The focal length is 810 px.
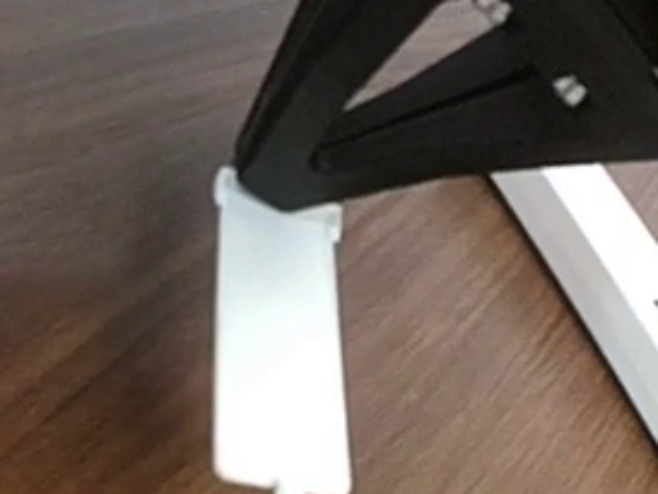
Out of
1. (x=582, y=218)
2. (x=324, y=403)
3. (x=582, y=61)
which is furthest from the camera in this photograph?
(x=582, y=218)

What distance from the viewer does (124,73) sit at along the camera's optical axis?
218 millimetres

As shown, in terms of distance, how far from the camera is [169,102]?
220mm

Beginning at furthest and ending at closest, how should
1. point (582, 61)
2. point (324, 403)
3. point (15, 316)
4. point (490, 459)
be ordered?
point (490, 459), point (15, 316), point (324, 403), point (582, 61)

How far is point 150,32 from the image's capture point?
0.235 meters

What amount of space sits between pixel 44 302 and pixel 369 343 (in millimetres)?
79

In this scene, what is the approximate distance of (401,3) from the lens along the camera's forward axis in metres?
0.110

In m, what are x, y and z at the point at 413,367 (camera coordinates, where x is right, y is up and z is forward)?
(0.021, -0.030, 0.199)

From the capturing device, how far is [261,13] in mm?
270

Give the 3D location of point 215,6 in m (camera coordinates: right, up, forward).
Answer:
(-0.038, 0.080, 0.261)

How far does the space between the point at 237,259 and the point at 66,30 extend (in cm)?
11.2

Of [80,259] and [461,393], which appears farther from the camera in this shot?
[461,393]

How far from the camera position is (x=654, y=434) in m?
0.221

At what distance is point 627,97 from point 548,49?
15mm

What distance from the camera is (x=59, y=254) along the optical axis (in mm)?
171

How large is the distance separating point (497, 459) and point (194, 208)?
3.82 inches

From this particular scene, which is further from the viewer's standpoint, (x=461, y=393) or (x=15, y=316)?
(x=461, y=393)

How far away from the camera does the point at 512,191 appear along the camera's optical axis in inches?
10.18

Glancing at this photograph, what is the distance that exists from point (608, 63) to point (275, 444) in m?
0.077

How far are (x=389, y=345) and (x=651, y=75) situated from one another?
0.108m

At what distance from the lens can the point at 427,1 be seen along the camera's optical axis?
0.108 metres

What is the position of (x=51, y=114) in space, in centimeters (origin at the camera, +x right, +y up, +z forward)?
(-7.0, 3.3, 19.5)

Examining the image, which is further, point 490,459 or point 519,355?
point 519,355
